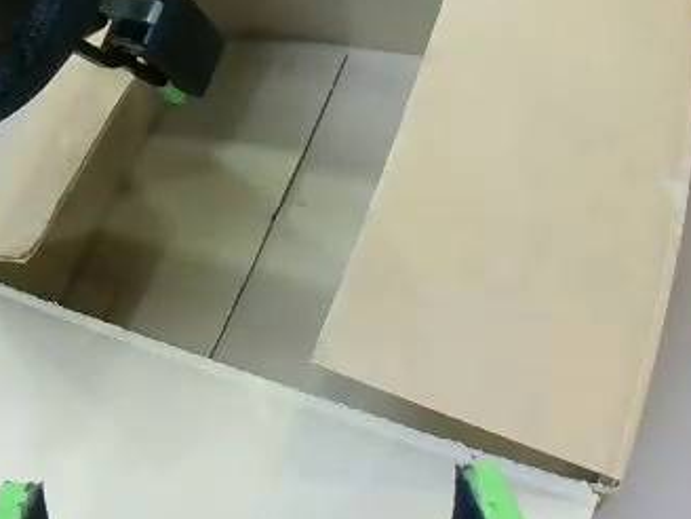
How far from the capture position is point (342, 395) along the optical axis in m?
0.403

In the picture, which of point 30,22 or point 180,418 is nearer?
point 30,22

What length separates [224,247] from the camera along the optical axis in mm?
461

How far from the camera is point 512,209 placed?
0.948ft

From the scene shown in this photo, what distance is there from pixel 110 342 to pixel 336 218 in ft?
0.541

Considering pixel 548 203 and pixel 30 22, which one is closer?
pixel 30 22

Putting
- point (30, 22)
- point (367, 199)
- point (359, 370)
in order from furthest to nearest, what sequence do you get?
point (367, 199) > point (359, 370) > point (30, 22)

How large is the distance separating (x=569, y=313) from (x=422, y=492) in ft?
0.281

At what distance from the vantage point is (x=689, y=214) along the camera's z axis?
0.400 m

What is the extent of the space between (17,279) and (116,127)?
0.124 metres

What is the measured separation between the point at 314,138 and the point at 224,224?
0.260ft

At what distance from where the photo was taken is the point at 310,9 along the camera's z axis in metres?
0.480

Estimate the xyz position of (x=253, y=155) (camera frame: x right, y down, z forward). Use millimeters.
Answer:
(-58, -67, 485)

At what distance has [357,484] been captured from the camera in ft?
0.921

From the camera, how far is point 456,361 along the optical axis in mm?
268

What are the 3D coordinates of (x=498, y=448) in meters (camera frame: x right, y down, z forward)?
(0.061, 0.072, 0.287)

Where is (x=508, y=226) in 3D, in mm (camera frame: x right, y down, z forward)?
(62, -12, 287)

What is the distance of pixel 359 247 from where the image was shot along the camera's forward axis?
0.280 metres

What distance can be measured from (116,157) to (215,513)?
28.9 cm

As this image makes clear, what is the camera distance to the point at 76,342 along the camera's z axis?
1.122 ft

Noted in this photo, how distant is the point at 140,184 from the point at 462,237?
0.934 ft

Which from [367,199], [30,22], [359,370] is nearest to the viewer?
[30,22]

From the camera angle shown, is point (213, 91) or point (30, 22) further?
point (213, 91)
